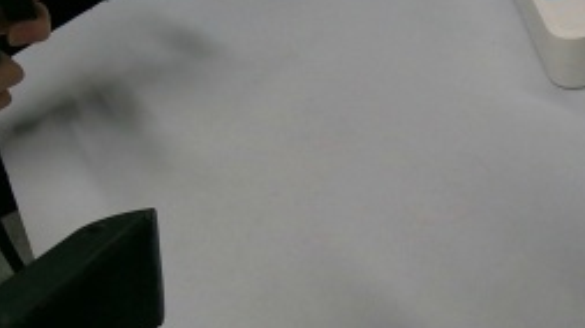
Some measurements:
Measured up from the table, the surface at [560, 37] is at 2.8 cm.
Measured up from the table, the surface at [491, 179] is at 0.0 cm.
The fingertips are 7.8 cm off the table.
